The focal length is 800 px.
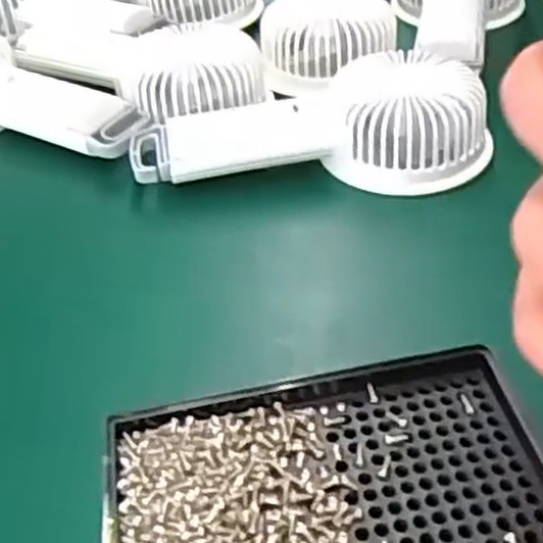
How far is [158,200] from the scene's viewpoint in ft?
1.32

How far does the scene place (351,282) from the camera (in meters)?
0.35

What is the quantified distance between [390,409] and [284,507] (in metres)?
0.05

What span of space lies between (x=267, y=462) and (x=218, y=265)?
0.13 metres

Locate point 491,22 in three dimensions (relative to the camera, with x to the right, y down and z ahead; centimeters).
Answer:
(14.7, -16.6, 52.7)

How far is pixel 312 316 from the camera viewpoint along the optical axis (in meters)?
0.34

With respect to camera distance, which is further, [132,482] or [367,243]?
[367,243]

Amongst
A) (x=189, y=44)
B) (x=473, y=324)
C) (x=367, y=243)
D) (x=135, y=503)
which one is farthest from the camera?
(x=189, y=44)

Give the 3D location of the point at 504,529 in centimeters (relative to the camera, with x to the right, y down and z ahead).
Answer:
(7.0, 7.7, 24.7)

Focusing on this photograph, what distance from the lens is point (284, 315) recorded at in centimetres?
34.4

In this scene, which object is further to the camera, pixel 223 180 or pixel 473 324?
pixel 223 180

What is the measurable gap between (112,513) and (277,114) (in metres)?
0.23

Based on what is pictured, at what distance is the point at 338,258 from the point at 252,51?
16.7 cm

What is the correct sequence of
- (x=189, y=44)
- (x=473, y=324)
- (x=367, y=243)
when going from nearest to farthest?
1. (x=473, y=324)
2. (x=367, y=243)
3. (x=189, y=44)

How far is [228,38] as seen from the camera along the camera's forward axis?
46.9 centimetres

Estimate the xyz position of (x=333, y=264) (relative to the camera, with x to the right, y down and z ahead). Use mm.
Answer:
(28, -3, 366)

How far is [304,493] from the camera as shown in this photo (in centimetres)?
25.8

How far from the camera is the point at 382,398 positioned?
0.941ft

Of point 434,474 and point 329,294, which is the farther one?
point 329,294

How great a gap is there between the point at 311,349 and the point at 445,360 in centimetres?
5.9

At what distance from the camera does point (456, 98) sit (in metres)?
0.39

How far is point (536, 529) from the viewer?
246 mm

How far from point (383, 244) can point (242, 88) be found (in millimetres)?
135
